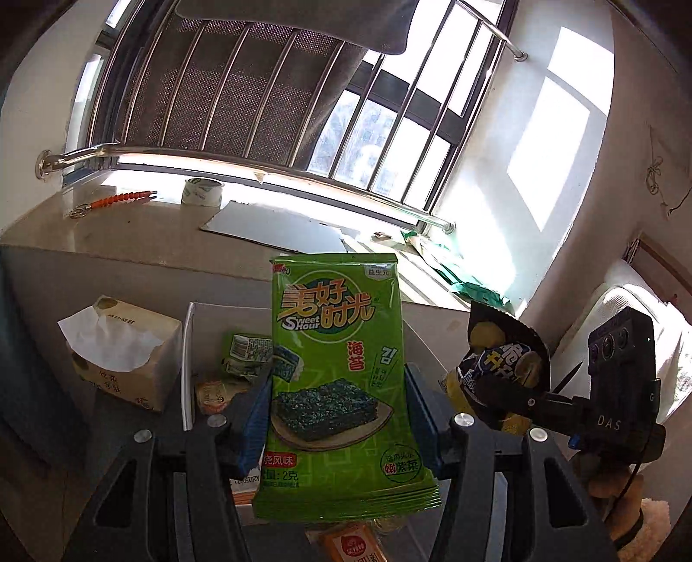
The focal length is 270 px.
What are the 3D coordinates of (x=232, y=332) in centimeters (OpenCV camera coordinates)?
(-12.4, 3.7, 28.5)

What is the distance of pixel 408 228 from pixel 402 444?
102.7 cm

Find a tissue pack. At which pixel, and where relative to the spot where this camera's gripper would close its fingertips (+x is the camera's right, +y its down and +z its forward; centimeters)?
(121, 350), offset (-22.4, 1.8, 6.9)

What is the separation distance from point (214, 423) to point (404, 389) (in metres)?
0.075

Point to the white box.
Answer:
(189, 359)

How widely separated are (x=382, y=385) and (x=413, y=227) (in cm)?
103.3

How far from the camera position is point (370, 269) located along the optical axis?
0.116 meters

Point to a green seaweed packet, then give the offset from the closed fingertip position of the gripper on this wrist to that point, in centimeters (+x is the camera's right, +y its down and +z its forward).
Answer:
(340,381), offset (0.0, -0.2, -2.6)

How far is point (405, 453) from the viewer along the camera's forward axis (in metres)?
0.092

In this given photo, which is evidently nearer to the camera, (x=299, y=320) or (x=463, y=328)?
(x=299, y=320)

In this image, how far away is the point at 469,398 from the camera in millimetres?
155

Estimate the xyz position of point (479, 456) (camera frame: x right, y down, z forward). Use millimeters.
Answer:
(39, 44, 58)

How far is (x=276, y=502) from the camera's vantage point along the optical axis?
77mm

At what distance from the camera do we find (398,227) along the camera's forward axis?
38.36 inches

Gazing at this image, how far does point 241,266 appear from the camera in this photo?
35.1cm

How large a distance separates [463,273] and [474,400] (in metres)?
0.570

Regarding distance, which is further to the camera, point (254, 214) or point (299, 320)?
point (254, 214)

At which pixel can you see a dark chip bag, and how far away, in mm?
(506, 368), 146 mm

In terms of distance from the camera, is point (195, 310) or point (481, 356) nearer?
point (481, 356)

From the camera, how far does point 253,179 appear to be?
2.256 feet

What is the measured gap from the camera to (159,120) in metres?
0.461
